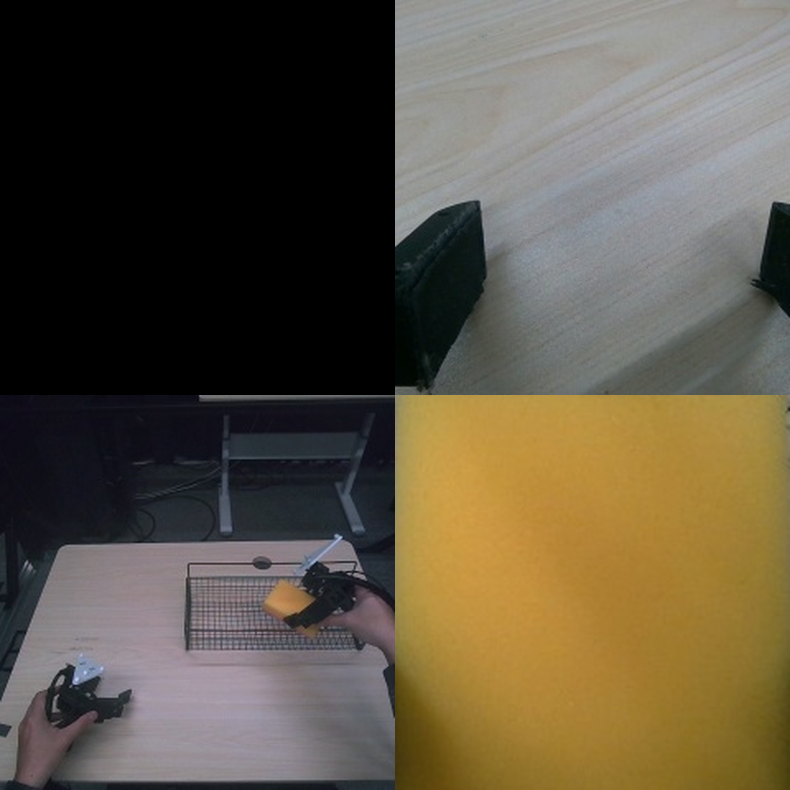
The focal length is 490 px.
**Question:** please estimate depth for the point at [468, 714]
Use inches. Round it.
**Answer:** 3 inches

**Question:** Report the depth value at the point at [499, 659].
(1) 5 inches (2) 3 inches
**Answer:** (2)

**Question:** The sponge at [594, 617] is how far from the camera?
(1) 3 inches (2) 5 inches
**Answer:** (1)

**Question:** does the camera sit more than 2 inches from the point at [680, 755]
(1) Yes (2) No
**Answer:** (1)

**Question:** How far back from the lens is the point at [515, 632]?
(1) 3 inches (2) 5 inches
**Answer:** (1)

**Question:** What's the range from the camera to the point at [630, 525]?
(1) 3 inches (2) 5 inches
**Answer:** (1)

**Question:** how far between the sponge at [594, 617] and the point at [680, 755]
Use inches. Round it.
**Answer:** 1 inch

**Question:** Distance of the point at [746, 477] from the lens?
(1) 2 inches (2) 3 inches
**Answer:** (2)

